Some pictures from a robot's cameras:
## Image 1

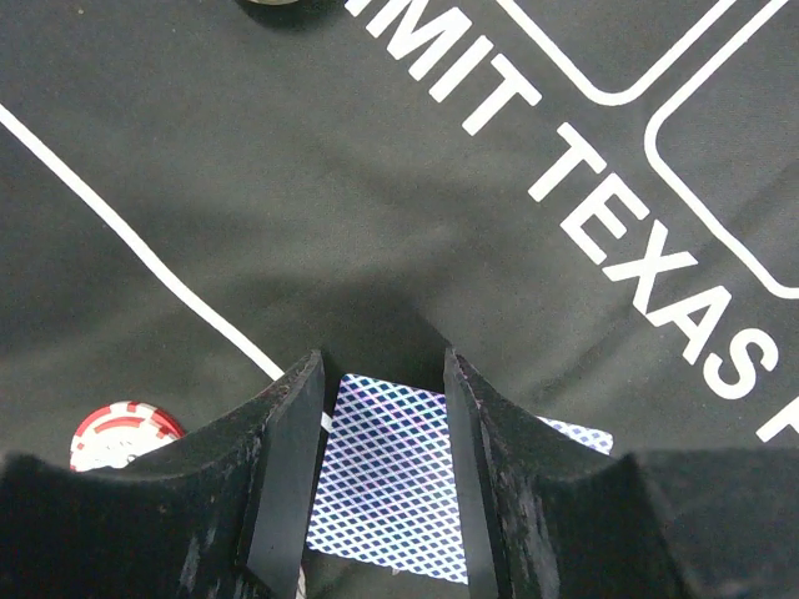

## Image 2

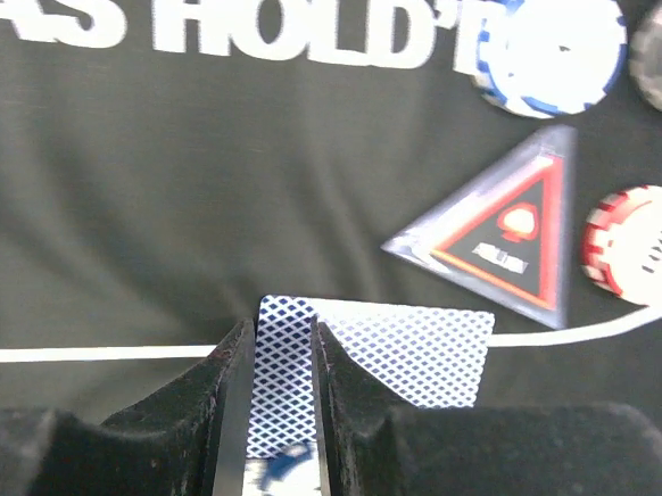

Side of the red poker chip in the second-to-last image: left.
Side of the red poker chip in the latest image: right.
